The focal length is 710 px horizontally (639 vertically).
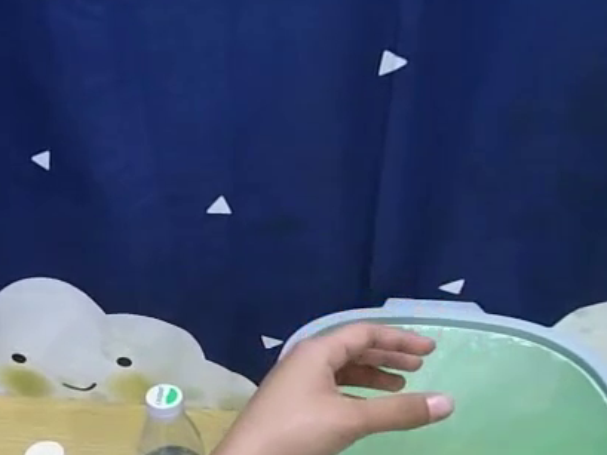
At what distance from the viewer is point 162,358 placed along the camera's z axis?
2.641ft

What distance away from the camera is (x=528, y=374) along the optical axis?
599 millimetres

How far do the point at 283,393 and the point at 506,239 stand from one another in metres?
0.42

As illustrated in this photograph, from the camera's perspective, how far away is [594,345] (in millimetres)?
772

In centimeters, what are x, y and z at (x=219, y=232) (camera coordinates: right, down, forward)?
(-8.3, 0.5, 70.9)

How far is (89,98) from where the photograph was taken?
0.62 m

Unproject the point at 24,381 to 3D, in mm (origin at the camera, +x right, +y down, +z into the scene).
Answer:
(-349, 214, 835)

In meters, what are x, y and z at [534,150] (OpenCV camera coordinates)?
(0.192, -0.070, 0.668)

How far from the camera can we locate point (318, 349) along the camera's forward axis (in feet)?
1.27

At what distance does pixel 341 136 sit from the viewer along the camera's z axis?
2.130ft

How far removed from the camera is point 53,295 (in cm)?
76.0

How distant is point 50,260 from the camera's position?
0.73 metres

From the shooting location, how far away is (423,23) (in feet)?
1.98
